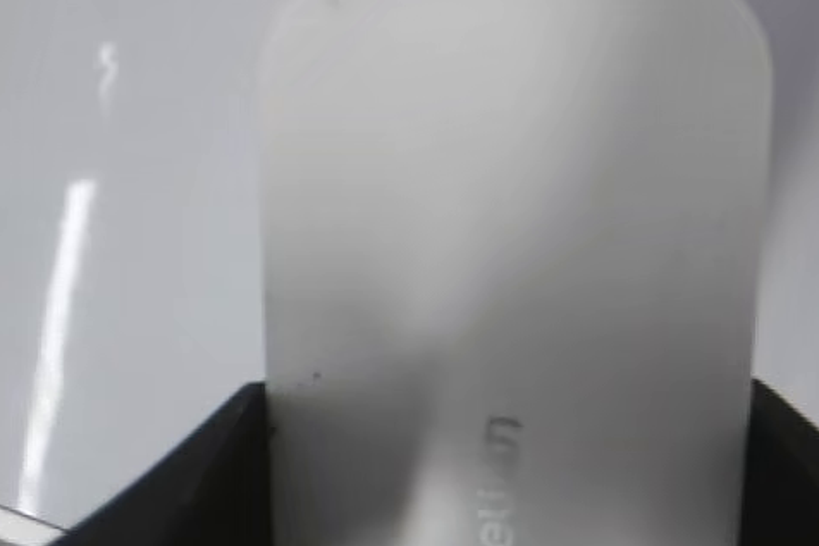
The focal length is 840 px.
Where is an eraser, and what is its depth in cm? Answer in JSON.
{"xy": [504, 254], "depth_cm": 10.5}
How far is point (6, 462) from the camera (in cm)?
25.5
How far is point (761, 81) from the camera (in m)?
0.100
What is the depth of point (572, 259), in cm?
10.4
